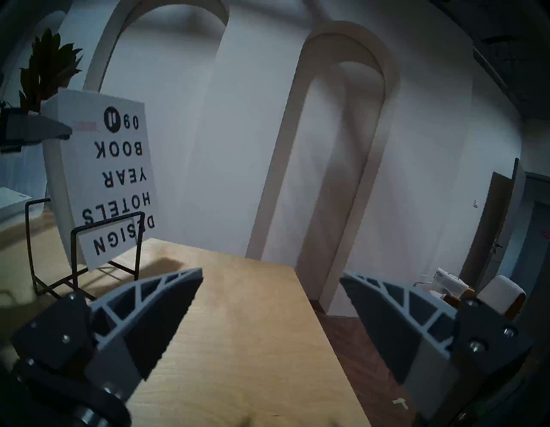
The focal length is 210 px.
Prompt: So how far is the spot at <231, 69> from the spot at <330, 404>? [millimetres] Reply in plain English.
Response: The distance from the spot at <231, 69> to the spot at <330, 404> is 1497 millimetres.

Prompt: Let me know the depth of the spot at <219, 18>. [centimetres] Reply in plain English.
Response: Measured from the camera, the spot at <219, 18> is 123.0 centimetres away.

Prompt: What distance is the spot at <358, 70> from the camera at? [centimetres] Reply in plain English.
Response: The depth of the spot at <358, 70> is 148.3 centimetres.

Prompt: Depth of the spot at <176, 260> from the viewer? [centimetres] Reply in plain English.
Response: From the lens, the spot at <176, 260> is about 46.0 centimetres away.

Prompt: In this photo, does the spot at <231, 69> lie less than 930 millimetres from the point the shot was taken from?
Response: Nope.

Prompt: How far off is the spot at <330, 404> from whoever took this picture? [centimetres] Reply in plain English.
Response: The spot at <330, 404> has a depth from the camera of 22.3 centimetres.

